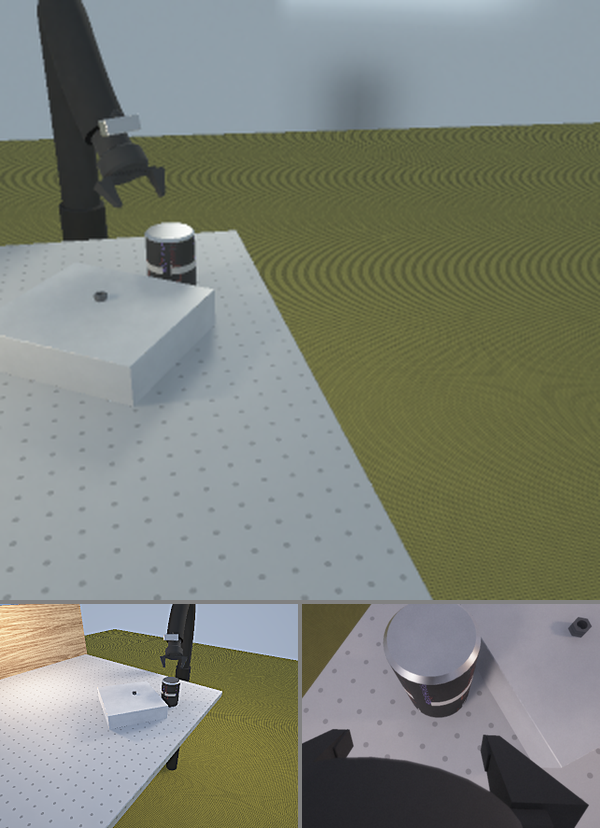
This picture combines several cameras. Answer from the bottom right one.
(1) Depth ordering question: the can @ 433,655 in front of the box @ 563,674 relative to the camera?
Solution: yes
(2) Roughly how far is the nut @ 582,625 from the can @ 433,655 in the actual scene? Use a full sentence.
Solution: The direct distance between the nut @ 582,625 and the can @ 433,655 works out to 16.6 cm.
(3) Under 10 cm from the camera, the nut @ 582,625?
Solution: no
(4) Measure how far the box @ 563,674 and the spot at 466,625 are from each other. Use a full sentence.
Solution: The box @ 563,674 and the spot at 466,625 sit about 11.2 cm from each other.
